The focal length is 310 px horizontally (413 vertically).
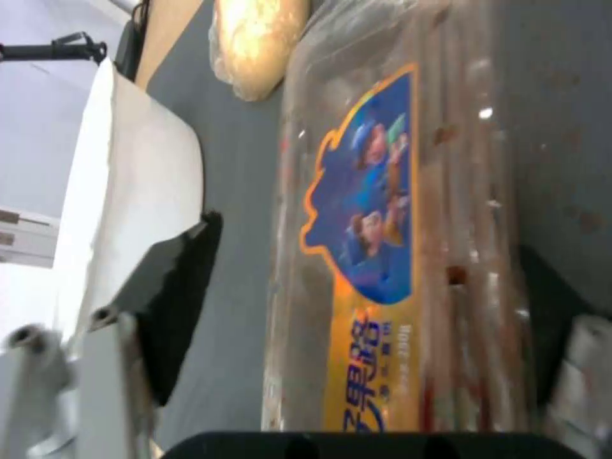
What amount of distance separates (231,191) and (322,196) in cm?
15.2

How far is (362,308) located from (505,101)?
0.086 meters

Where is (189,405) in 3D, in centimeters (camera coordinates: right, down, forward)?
(-10.7, 11.9, 27.9)

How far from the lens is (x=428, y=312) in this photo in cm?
9.8

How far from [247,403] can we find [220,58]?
202mm

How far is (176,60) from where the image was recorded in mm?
440

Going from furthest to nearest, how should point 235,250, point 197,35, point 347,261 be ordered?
point 197,35 → point 235,250 → point 347,261

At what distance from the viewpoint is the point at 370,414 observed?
0.339 feet

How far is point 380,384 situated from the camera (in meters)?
0.103

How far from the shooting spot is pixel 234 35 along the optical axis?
0.215m

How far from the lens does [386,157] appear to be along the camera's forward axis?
11.8 cm

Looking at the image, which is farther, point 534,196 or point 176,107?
point 176,107

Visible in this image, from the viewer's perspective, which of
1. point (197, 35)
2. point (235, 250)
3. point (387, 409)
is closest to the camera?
point (387, 409)

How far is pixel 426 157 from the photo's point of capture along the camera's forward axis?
109 millimetres

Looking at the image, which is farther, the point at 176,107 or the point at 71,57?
the point at 71,57

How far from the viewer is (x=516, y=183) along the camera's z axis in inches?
4.65

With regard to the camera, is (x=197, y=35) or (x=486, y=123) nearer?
(x=486, y=123)

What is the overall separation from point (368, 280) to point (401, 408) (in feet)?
0.109

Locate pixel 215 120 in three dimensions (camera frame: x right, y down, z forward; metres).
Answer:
(-0.094, -0.083, 0.314)

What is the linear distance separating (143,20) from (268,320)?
68.3cm

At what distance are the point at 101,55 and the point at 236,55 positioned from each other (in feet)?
2.101

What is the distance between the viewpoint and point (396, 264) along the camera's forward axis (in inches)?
4.19

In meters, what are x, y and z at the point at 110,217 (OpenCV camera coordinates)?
(-0.152, -0.007, 0.238)
